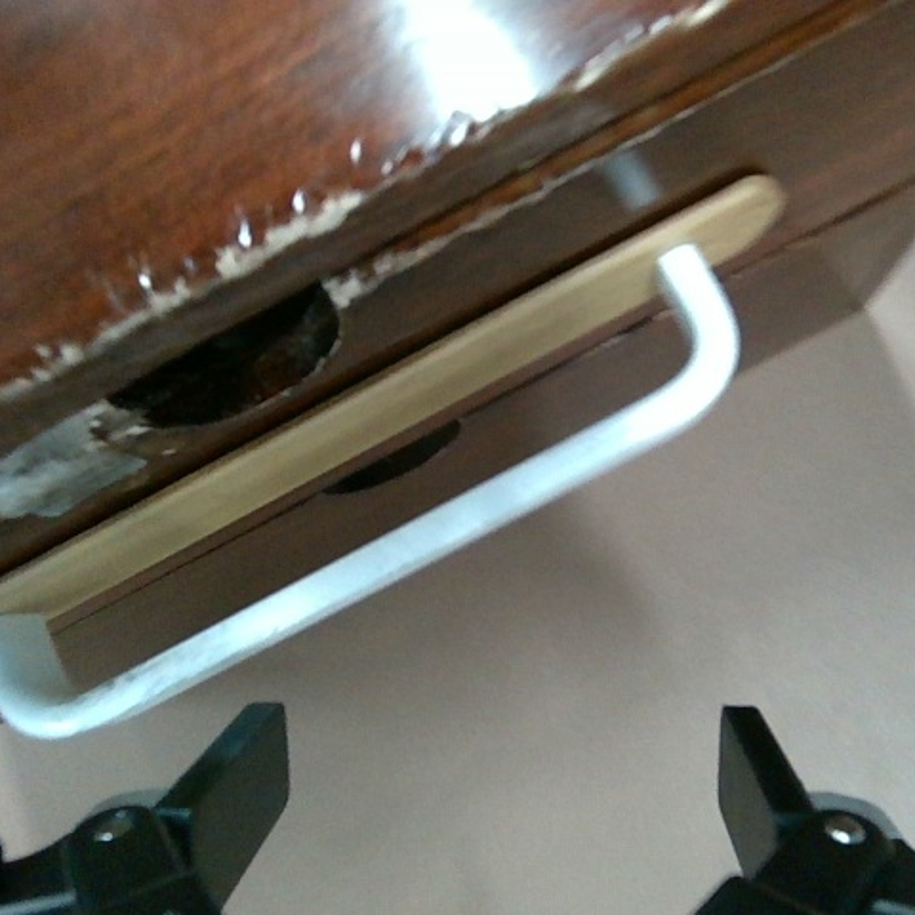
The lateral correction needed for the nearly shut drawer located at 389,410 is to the left.
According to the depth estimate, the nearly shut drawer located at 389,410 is 5.9 inches from the camera.
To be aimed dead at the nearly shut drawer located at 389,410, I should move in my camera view up.
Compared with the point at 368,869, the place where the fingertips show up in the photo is higher.
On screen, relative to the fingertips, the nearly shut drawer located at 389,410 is higher.
